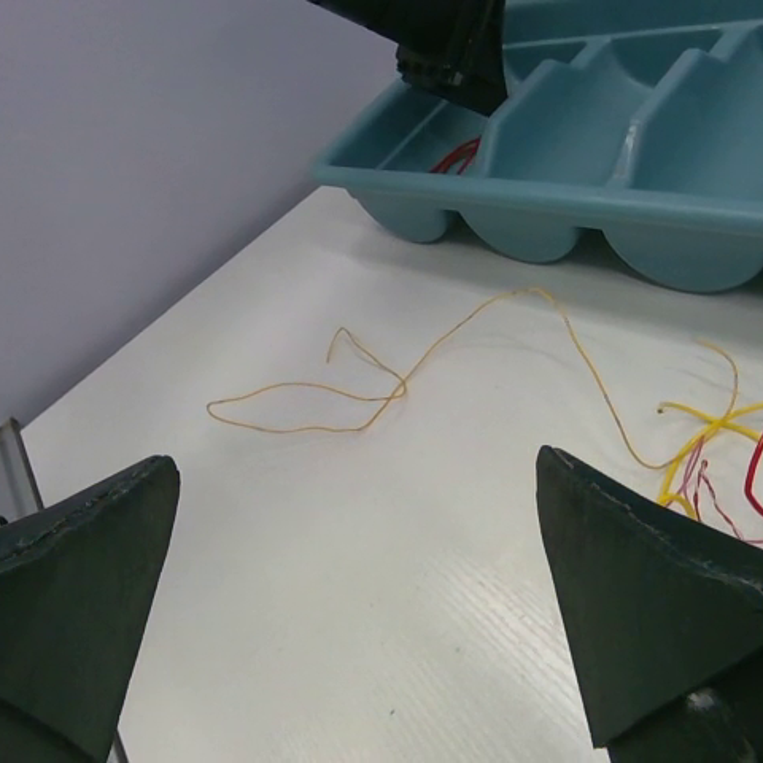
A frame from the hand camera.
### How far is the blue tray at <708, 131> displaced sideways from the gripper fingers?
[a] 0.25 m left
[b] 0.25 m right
b

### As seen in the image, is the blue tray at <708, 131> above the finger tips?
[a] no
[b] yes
b

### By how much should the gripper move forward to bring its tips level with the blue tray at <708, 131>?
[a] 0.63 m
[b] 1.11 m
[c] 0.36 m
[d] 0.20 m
c

